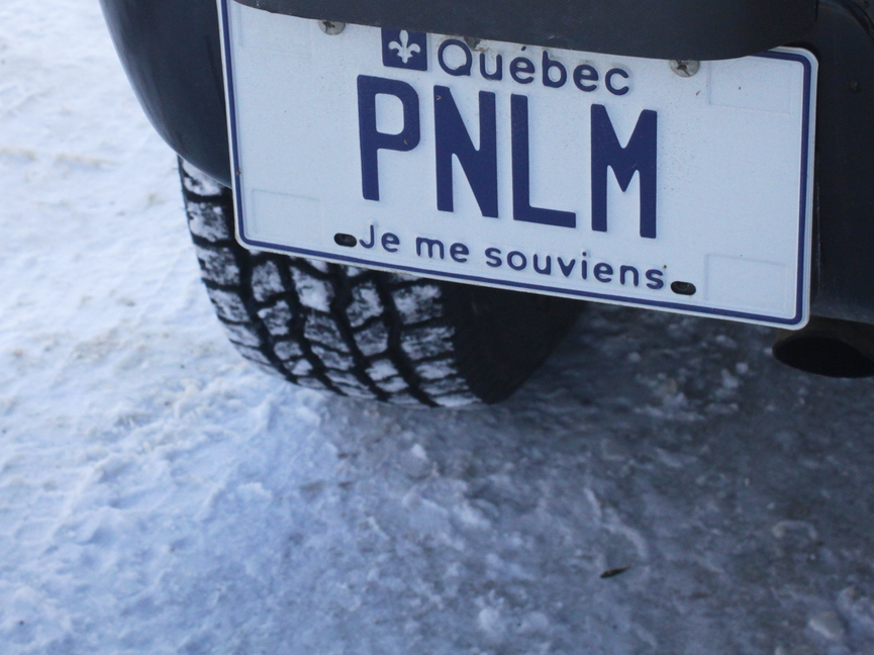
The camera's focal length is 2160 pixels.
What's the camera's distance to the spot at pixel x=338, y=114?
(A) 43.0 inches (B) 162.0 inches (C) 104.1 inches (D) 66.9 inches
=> A
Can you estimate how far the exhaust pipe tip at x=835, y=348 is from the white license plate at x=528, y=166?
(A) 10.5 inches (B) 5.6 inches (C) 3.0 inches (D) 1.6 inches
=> A
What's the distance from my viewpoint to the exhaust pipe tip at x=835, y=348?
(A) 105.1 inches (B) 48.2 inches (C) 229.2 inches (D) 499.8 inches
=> B
